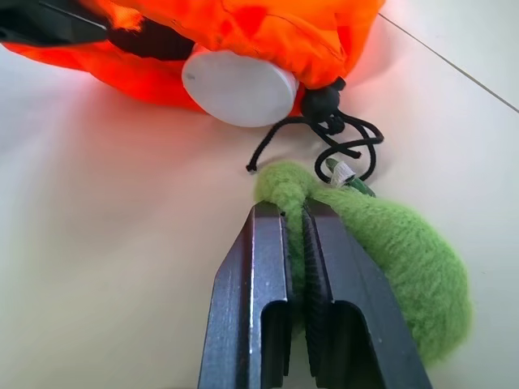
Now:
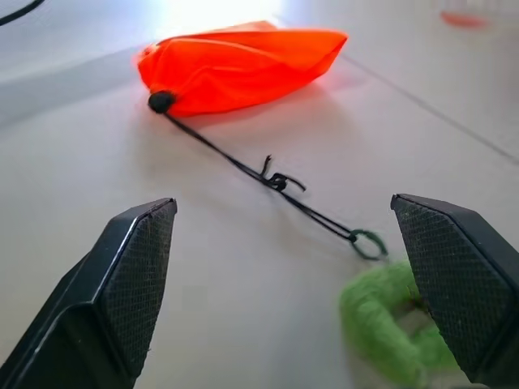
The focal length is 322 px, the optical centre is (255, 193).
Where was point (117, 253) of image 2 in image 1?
on the gripper
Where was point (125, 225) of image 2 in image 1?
on the gripper
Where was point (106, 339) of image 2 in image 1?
on the gripper
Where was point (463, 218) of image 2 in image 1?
on the gripper
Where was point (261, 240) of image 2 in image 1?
out of view
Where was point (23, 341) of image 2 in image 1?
on the gripper
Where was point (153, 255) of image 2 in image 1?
on the gripper
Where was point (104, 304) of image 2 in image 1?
on the gripper
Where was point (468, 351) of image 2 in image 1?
on the gripper
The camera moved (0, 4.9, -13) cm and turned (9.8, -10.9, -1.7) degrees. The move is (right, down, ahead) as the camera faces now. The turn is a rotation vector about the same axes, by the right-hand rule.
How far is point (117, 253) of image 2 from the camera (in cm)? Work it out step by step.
Same point in image 1: it moves with the camera, so can't triangulate
Depth ≈ 6.5 cm
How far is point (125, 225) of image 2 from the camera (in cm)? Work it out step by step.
Same point in image 1: it moves with the camera, so can't triangulate
Depth ≈ 7.4 cm
